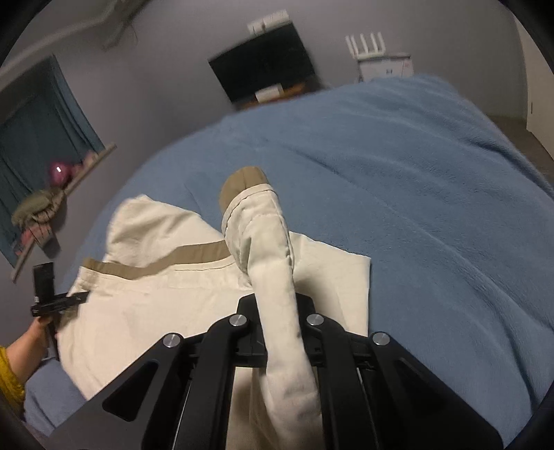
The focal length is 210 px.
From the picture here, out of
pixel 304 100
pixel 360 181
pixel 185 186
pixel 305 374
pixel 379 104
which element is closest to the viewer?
pixel 305 374

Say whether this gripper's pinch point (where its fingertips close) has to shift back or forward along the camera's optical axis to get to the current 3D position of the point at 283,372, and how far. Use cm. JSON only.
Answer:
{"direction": "back", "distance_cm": 6.2}

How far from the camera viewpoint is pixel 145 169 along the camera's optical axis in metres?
0.995

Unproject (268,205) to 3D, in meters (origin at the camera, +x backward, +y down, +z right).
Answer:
(-0.110, -0.010, -0.003)

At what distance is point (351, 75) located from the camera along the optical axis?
1.144 meters

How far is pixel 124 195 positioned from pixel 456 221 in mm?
1188

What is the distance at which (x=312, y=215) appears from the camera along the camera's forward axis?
0.300 meters

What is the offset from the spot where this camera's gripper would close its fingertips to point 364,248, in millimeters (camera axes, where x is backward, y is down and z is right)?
(-102, -9, 102)

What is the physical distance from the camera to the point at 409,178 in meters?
0.244

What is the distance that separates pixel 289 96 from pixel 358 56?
0.573 meters

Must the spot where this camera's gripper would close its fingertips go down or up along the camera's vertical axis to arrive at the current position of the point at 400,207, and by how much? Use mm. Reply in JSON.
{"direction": "up", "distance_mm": 59}

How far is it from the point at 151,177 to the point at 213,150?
0.377 meters

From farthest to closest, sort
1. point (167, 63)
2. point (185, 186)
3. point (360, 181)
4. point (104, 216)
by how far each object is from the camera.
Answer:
point (167, 63)
point (104, 216)
point (185, 186)
point (360, 181)

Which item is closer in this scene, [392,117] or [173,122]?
[392,117]

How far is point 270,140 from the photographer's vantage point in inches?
20.04

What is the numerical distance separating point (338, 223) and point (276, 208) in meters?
0.181

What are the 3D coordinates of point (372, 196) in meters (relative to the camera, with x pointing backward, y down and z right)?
(-0.269, -0.039, 0.132)

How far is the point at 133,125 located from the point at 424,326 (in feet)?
8.183

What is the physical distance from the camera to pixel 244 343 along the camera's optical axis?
7.5 cm

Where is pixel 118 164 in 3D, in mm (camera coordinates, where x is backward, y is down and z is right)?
(-1594, -587, -1523)

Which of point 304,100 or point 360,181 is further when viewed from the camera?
point 304,100

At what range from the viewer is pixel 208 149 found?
2.219ft

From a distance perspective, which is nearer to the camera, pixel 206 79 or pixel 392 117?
pixel 392 117

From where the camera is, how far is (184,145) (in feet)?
2.997

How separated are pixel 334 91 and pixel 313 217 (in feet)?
1.881

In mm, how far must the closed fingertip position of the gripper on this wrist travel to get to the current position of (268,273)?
36

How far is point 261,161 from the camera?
45.4 centimetres
